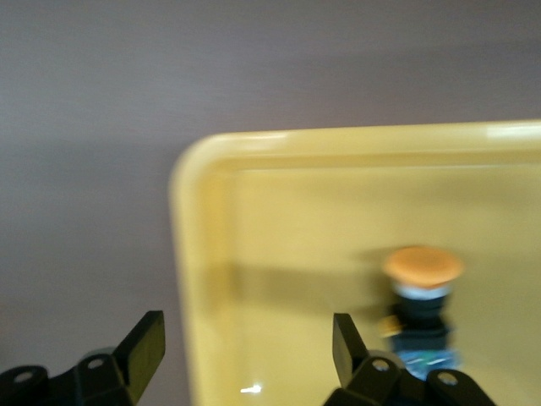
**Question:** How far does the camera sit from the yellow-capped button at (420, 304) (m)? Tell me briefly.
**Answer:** It's 0.181 m away.

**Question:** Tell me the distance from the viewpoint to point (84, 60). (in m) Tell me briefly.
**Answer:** Around 0.214 m.

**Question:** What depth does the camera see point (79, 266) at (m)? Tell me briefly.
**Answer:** Point (79, 266) sits about 0.249 m away.

